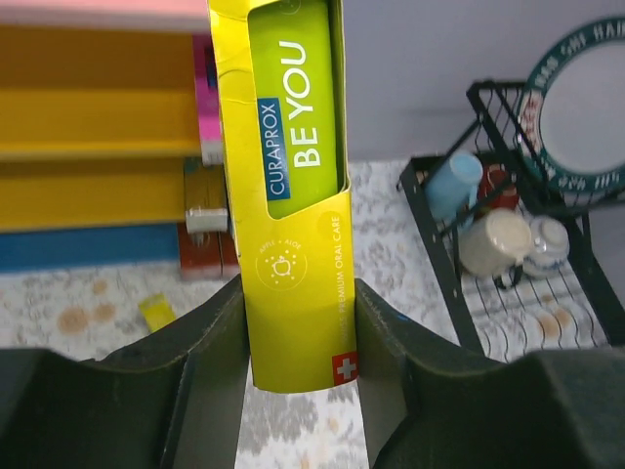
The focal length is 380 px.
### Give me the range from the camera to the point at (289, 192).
Approximately 119 millimetres.

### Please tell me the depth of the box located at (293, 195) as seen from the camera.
Approximately 119 millimetres.

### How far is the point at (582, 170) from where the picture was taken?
Approximately 476 millimetres.

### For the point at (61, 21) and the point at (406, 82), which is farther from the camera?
The point at (406, 82).

